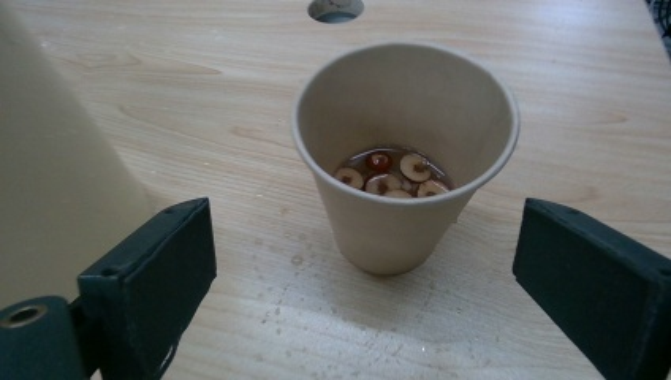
What distance is point (x=398, y=238) from the camera at?
(A) 0.082 meters
(B) 0.126 meters
-> B
From this vantage point, how far off is point (x=269, y=306)?
(A) 0.162 meters
(B) 0.087 meters
-> A
How much extra depth does the small paper cup near (x=405, y=155) have over point (x=478, y=363)?
(A) 0.013 meters
(B) 0.093 meters
(C) 0.025 meters
(D) 0.048 meters
-> C
Now find how far the small paper cup near (x=405, y=155) is from point (x=398, y=238).
(A) 0.098 meters
(B) 0.018 meters
(C) 0.032 meters
(D) 0.056 meters
-> D
What distance is point (x=274, y=40) from the camera at?
(A) 0.280 meters
(B) 0.170 meters
-> A
What depth does the camera see point (x=208, y=73) at?
(A) 0.376 meters
(B) 0.544 meters
(C) 0.786 meters
(D) 0.260 meters
-> D
